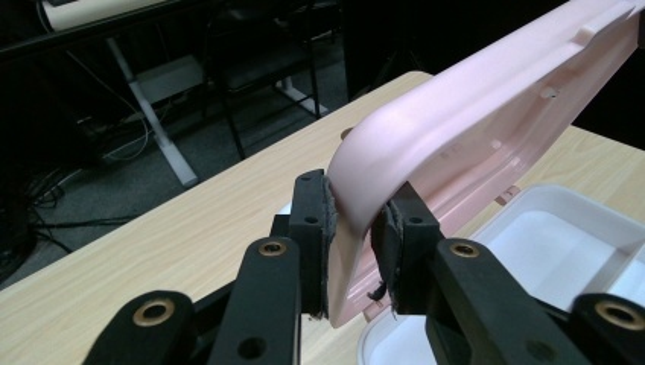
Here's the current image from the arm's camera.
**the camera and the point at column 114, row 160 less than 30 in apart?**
no

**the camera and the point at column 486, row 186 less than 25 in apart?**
yes

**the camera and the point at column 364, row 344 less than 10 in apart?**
yes

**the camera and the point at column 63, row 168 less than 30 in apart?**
no

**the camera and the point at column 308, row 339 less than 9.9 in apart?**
no

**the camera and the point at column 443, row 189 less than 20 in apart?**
yes

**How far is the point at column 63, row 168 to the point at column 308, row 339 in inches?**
73.0

